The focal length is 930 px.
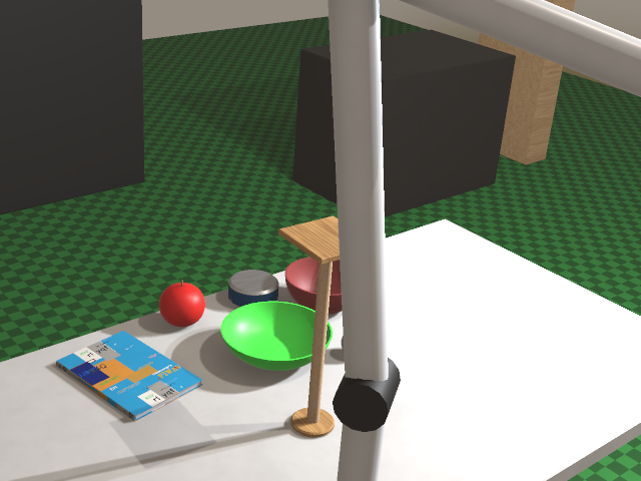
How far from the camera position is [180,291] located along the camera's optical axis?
4.766 feet

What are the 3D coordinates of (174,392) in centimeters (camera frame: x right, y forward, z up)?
(-20.6, 130.9, -21.5)

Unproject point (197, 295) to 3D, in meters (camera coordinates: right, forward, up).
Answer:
(-0.194, 1.462, -0.086)

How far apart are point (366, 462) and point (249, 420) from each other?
27.8 centimetres

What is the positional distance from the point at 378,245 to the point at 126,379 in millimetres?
552

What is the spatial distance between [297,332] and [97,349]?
0.311 meters

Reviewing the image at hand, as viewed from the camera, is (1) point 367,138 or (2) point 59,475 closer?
(1) point 367,138

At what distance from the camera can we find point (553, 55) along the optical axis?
2.805 ft

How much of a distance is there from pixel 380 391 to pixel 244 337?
49.6 centimetres

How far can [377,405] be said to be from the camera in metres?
0.992

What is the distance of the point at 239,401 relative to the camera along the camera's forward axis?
1.316 m

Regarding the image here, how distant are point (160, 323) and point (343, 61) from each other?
2.463 ft

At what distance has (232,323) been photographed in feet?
4.734

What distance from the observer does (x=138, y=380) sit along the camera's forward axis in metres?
1.328

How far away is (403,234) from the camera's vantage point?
1847mm

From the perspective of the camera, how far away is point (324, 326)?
1203mm

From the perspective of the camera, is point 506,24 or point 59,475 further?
point 59,475

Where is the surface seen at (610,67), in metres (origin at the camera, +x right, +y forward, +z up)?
(0.264, 0.853, 0.157)

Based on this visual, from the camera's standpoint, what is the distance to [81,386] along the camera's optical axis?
4.331 ft

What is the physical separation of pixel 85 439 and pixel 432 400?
492 millimetres
